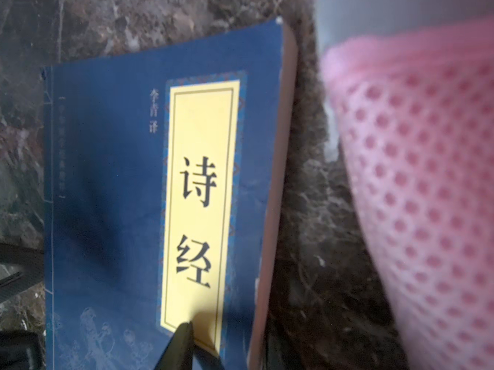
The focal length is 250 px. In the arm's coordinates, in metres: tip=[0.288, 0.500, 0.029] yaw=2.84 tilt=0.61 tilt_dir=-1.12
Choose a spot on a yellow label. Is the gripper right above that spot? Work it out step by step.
Yellow label: pixel (202, 105)
Spot straight below the gripper: (224, 335)
Gap right in the picture ≈ -0.005 m
Gap up in the picture ≈ 0.080 m
Picture right, in the arm's axes = (cos(yaw), sin(yaw)) = (cos(2.84), sin(2.84)) = (-0.955, 0.297)
Picture up, in the arm's axes = (-sin(yaw), cos(yaw)) = (-0.297, -0.955)
Move = gap right × picture right + gap up × picture up = -0.005 × (-0.955, 0.297) + 0.080 × (-0.297, -0.955) = (-0.019, -0.078) m
Target = tip + move = (0.288, 0.500) + (-0.019, -0.078) = (0.269, 0.422) m
Distance to move = √((-0.019)² + (-0.078)²) = 0.080 m
Lined up (within 0.02 m)? 0.080 ≥ 0.02, so no
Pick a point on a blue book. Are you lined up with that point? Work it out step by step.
Blue book: pixel (168, 123)
Spot straight below the gripper: (224, 335)
Gap right in the picture ≈ -0.022 m
Gap up in the picture ≈ 0.076 m
Picture right, in the arm's axes = (cos(yaw), sin(yaw)) = (cos(2.84), sin(2.84)) = (-0.955, 0.297)
Picture up, in the arm's axes = (-sin(yaw), cos(yaw)) = (-0.297, -0.955)
Move = gap right × picture right + gap up × picture up = -0.022 × (-0.955, 0.297) + 0.076 × (-0.297, -0.955) = (-0.002, -0.079) m
Target = tip + move = (0.288, 0.500) + (-0.002, -0.079) = (0.286, 0.421) m
Distance to move = √((-0.002)² + (-0.079)²) = 0.079 m
Lined up (within 0.02 m)? 0.079 ≥ 0.02, so no
